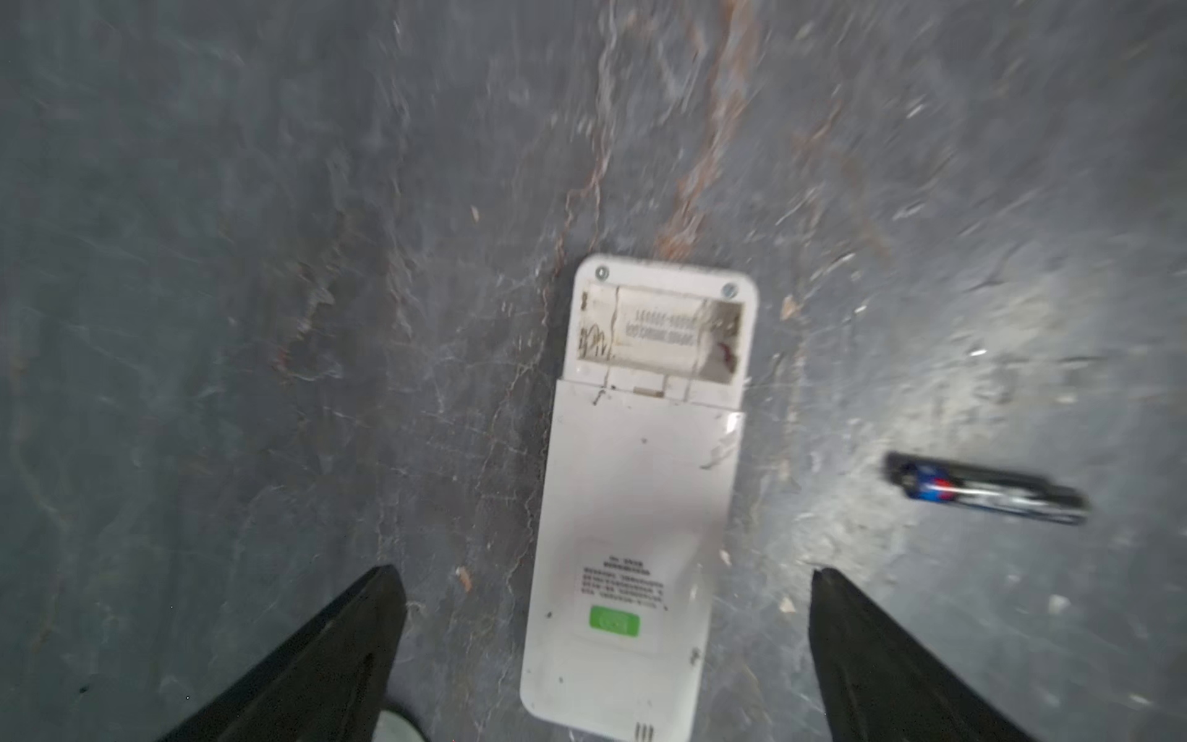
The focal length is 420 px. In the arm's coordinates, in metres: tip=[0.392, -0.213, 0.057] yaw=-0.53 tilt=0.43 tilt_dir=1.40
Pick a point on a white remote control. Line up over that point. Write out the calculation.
White remote control: at (635, 514)
Spot straight below the gripper: (613, 532)
Error right in the picture ~ 0.007 m
Error up in the picture ~ 0.005 m
Picture right, in the arm's axes = (cos(yaw), sin(yaw)) = (cos(-0.53), sin(-0.53)) = (0.863, -0.506)
Picture up, in the arm's axes = (-sin(yaw), cos(yaw)) = (0.506, 0.863)
Move = error right * picture right + error up * picture up = 0.007 * (0.863, -0.506) + 0.005 * (0.506, 0.863) = (0.009, 0.001) m
New position = tip + move = (0.392, -0.213) + (0.009, 0.001) = (0.401, -0.212) m
Distance to move = sqrt(0.009**2 + 0.001**2) = 0.009 m
Lined up already (within 0.02 m)? 0.009 < 0.02, so yes
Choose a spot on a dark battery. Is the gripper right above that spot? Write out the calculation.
Dark battery: at (990, 489)
Spot straight below the gripper: (613, 532)
Error right in the picture ~ 0.108 m
Error up in the picture ~ 0.013 m
Picture right, in the arm's axes = (cos(yaw), sin(yaw)) = (cos(-0.53), sin(-0.53)) = (0.863, -0.506)
Picture up, in the arm's axes = (-sin(yaw), cos(yaw)) = (0.506, 0.863)
Move = error right * picture right + error up * picture up = 0.108 * (0.863, -0.506) + 0.013 * (0.506, 0.863) = (0.100, -0.043) m
New position = tip + move = (0.392, -0.213) + (0.100, -0.043) = (0.492, -0.256) m
Distance to move = sqrt(0.100**2 + (-0.043)**2) = 0.109 m
Lined up (within 0.02 m)? 0.109 >= 0.02, so no
